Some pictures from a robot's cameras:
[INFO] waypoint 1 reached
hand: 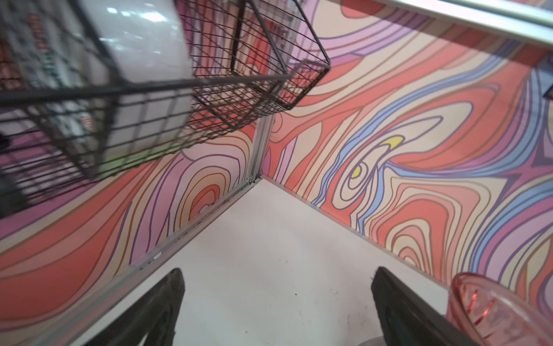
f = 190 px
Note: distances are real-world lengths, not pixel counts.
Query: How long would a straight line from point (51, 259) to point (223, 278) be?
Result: Roughly 21.7 centimetres.
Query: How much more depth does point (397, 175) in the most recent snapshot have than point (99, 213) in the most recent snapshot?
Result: Roughly 19.4 centimetres.
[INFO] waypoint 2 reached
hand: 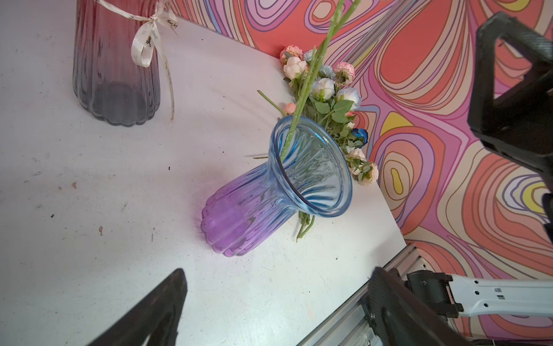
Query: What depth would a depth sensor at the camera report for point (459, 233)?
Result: Roughly 60.6 centimetres.
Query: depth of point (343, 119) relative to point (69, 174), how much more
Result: Roughly 34.7 centimetres.
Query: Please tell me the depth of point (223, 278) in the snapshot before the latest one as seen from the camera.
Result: Roughly 33.1 centimetres.
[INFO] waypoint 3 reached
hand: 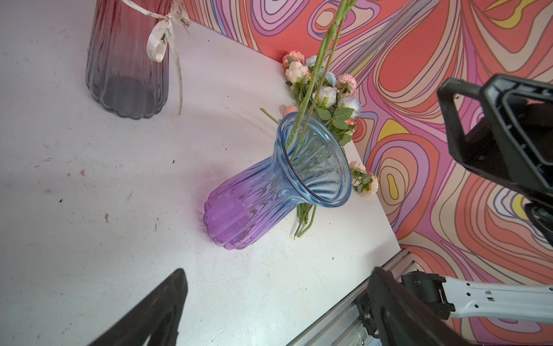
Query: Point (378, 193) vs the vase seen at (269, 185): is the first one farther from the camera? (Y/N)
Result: Y.
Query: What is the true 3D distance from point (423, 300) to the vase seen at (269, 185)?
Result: Roughly 41.3 centimetres.
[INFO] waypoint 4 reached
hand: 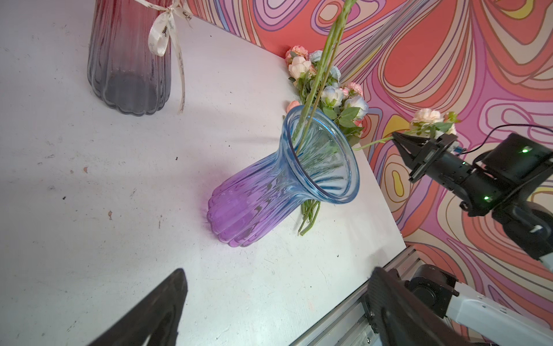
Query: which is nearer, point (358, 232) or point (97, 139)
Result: Point (97, 139).
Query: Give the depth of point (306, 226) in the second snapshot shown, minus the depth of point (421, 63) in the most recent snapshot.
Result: -24.3 centimetres.
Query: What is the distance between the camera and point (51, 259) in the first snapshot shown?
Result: Roughly 23.4 centimetres.
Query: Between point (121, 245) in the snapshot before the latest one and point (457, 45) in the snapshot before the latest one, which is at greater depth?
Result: Point (457, 45) in the snapshot before the latest one.
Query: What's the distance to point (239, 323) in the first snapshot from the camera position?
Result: Roughly 28.8 centimetres.
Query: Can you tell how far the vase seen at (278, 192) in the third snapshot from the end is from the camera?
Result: Roughly 16.8 centimetres.
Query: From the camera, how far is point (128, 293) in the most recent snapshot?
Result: Roughly 22.6 centimetres.
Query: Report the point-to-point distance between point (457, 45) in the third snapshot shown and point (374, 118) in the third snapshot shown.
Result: Roughly 30.8 centimetres.
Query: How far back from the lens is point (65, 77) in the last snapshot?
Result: Roughly 27.7 centimetres.
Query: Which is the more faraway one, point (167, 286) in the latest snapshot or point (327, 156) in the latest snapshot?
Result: Point (327, 156) in the latest snapshot.
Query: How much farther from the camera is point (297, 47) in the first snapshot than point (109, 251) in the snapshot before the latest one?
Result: 22.0 centimetres.
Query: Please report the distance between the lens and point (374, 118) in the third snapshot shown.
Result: Roughly 80.8 centimetres.
